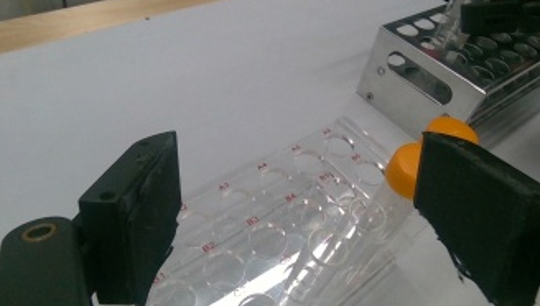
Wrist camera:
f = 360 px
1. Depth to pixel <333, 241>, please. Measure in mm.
about 169 mm
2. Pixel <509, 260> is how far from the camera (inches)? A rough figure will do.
about 3 in
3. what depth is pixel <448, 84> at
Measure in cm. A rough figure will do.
about 27 cm
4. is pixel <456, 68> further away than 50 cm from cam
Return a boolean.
false
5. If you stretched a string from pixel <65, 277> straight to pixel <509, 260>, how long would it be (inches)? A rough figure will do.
about 3 in
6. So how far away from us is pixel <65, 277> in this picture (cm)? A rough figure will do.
about 5 cm
